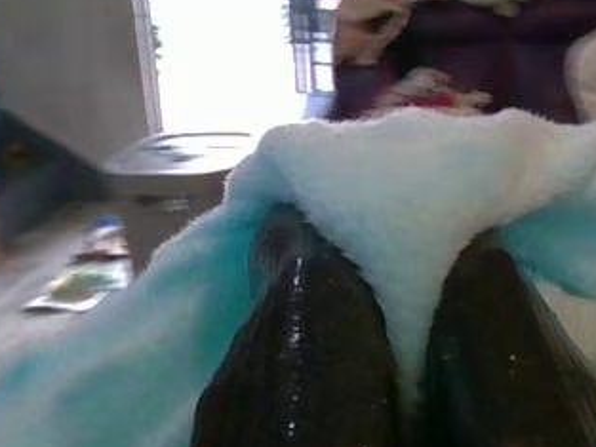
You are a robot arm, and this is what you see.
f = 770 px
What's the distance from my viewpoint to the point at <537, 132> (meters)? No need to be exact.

Approximately 0.10 meters.

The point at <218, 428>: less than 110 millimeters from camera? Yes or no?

yes

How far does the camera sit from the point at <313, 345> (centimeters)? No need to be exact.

Close to 6 centimeters.

